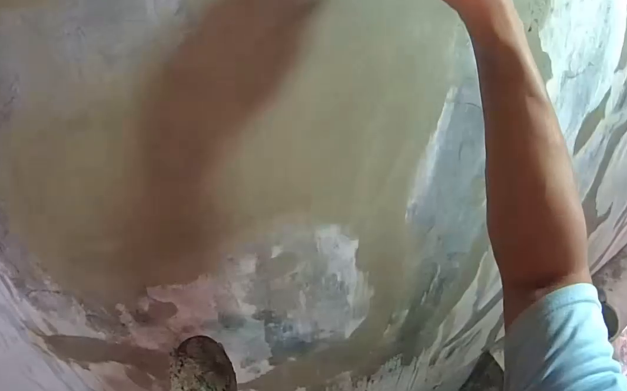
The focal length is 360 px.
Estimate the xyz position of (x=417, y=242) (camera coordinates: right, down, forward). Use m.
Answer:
(0.204, 0.094, 0.689)

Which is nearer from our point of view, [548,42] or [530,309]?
[530,309]

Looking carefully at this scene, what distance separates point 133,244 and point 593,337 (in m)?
0.53

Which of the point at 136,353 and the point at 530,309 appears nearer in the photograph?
the point at 530,309

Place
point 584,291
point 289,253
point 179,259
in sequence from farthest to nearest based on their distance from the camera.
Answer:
1. point 289,253
2. point 179,259
3. point 584,291

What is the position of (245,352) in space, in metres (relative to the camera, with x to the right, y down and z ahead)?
(-0.144, 0.341, 0.718)

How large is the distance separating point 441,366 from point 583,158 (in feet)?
3.05

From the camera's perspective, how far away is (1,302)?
431 mm

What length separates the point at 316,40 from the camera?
14.82 inches

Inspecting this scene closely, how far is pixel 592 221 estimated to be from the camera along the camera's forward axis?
1.12 meters

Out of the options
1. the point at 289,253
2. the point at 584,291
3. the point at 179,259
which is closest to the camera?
the point at 584,291

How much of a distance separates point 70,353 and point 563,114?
1154 mm

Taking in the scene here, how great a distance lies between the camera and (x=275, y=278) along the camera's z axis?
0.60 m

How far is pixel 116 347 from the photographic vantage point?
58.1 cm

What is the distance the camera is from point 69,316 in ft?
1.64

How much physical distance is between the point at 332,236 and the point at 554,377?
1.402 feet

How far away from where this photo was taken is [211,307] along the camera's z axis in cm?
59.7

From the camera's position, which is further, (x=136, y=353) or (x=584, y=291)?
(x=136, y=353)

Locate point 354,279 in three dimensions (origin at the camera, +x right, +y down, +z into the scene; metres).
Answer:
(0.079, 0.163, 0.684)

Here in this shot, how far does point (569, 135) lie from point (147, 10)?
0.88 m

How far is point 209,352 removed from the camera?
521 mm

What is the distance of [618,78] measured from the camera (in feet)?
2.19

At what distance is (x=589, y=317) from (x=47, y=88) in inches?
21.45
